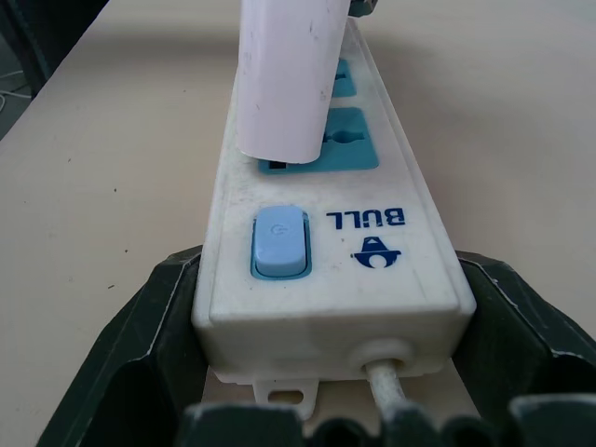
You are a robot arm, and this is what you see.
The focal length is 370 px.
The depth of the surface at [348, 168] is 9.5 centimeters.
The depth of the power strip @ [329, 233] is 8.1 centimeters.
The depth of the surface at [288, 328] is 7.0 centimeters.
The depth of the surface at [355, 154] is 9.9 centimeters.
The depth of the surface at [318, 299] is 7.0 centimeters.
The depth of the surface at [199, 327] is 7.0 centimeters.
